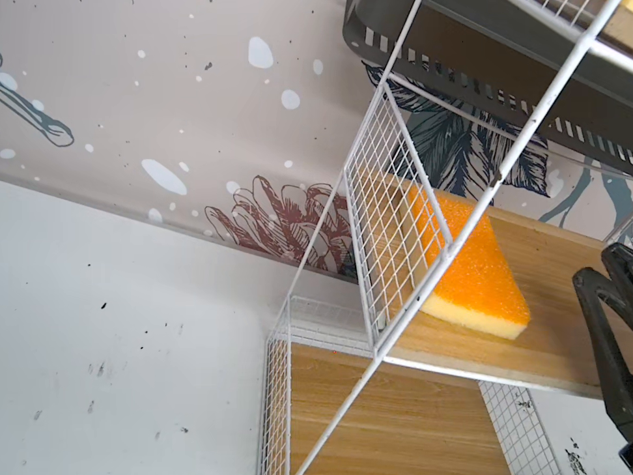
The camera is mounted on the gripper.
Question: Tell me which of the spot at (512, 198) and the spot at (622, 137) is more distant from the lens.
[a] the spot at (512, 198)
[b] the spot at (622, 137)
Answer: [a] the spot at (512, 198)

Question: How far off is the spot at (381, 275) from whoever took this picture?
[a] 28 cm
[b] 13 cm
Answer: [a] 28 cm

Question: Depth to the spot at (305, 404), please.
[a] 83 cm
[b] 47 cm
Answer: [b] 47 cm

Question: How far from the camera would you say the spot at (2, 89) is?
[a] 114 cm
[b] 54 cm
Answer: [b] 54 cm

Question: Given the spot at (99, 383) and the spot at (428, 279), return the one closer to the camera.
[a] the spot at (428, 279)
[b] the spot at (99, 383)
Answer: [a] the spot at (428, 279)

